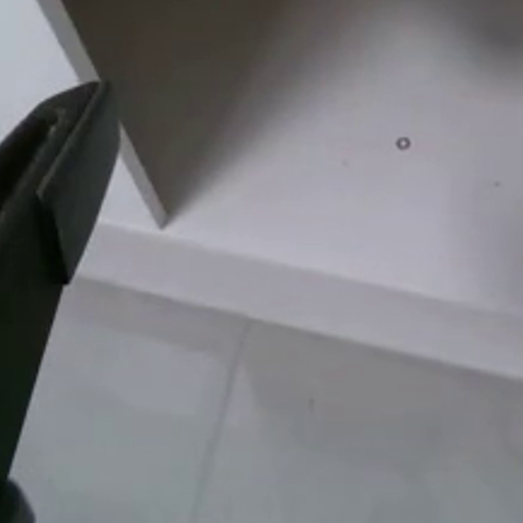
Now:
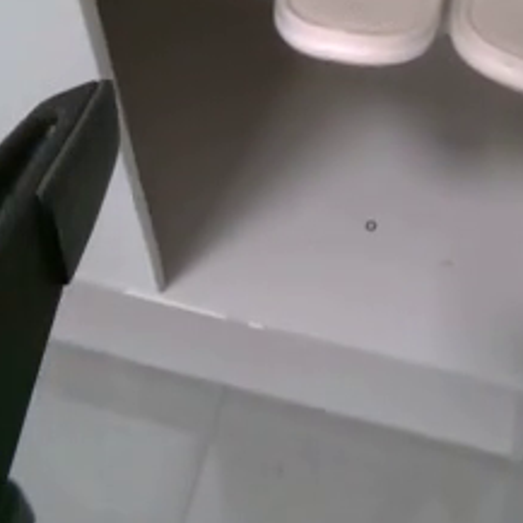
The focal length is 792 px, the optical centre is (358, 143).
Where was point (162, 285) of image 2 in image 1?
[163, 222]
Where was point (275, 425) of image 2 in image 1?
[305, 356]
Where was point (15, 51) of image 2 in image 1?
out of view
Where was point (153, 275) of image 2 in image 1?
[150, 214]
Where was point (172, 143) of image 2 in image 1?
[169, 51]
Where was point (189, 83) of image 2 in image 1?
out of view
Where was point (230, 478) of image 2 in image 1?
[257, 414]
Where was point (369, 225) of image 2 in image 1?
[401, 143]
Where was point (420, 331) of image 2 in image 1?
[463, 265]
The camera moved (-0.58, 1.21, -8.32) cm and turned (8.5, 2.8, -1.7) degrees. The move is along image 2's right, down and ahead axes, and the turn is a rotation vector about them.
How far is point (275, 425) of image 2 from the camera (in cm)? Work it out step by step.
Match in image 1: (305, 356)
Lens distortion: small
Corrected for the turn = (305, 356) rotated by (-8.5, -2.8, 1.7) degrees = (254, 487)
Shift in y = 487 - 425 = 62 px
Pixels from centre = 487 - 143 = 344 px
Depth = (focal length · move down - pixels from centre · move ahead) / shift = (792 · 1.21 - 344 · (-8.32)) / 62 = (958.32 - (-2862.08)) / 62 = 3820.4 / 62 = 61.6 cm
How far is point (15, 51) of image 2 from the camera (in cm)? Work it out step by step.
Match in image 1: out of view, so can't triangulate
Estimated depth ≈ 34.0 cm
